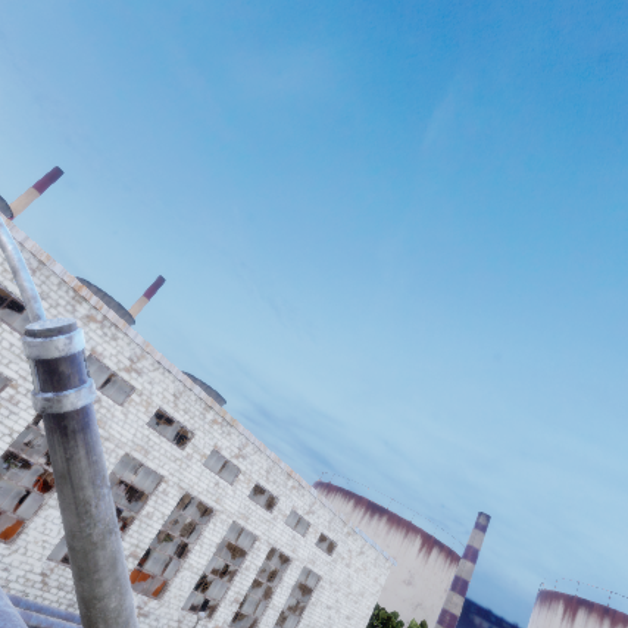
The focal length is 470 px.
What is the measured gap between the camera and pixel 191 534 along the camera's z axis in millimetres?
44284

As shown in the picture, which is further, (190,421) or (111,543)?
(190,421)

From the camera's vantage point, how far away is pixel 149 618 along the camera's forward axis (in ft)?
79.7

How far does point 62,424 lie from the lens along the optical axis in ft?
7.94

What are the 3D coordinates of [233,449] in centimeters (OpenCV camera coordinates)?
(-461, 789, 2723)

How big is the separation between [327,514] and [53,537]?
19.7m

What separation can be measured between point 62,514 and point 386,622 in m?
69.1

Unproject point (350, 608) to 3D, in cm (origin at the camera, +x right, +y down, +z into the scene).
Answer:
(314, 2456, 3879)

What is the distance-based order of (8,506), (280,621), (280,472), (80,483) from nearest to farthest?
1. (80,483)
2. (8,506)
3. (280,472)
4. (280,621)

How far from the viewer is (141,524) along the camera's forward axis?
23363 mm

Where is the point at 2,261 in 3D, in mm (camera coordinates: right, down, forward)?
(-11498, -1910, 17782)

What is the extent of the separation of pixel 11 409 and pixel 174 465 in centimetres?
846

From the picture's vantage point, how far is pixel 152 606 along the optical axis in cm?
2434

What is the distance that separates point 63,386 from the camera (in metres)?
2.39

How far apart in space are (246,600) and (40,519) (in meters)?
23.7

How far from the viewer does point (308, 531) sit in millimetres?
33330

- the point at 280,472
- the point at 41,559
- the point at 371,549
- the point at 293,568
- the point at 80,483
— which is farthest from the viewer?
the point at 371,549

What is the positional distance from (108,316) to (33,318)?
19.6 metres

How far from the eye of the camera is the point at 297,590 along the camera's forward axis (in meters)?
36.3

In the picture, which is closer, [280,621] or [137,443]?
[137,443]

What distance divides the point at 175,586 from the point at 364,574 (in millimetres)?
20126

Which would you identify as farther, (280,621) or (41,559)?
(280,621)

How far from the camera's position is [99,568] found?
103 inches
